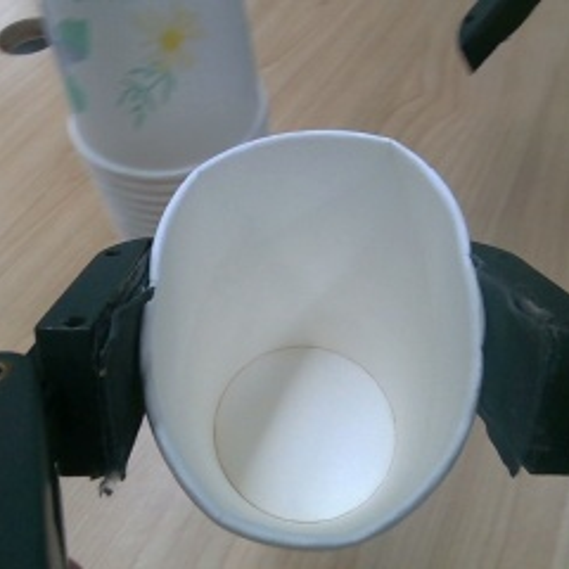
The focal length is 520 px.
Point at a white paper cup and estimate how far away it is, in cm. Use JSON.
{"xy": [314, 337], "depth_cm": 14.7}
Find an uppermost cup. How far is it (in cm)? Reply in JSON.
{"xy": [160, 77], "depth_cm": 14.4}
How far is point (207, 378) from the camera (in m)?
0.126
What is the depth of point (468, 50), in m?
0.207
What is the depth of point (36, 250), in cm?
27.9
